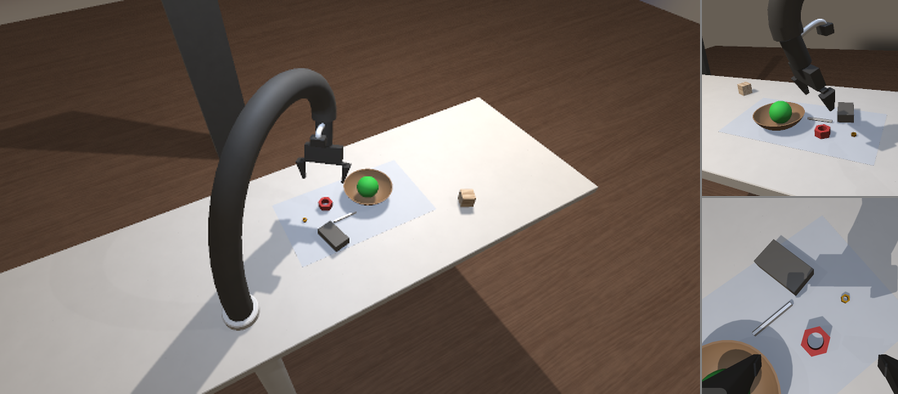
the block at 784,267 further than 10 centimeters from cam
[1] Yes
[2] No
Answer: 1
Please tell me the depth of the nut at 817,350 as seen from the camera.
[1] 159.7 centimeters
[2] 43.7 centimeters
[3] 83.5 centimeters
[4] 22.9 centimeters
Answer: 4
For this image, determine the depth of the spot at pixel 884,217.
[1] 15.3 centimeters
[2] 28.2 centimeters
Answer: 2
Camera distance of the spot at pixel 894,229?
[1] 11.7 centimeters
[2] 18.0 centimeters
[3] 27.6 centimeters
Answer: 3
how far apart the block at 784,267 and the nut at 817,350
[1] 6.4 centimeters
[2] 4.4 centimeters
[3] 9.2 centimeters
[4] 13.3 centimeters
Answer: 4
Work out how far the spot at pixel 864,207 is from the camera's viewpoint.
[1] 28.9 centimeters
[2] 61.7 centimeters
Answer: 1
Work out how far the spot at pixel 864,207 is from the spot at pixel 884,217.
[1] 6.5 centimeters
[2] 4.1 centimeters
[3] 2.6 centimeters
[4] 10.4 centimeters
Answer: 2
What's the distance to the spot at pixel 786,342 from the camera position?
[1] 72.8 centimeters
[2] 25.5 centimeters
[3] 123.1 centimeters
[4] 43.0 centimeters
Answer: 2
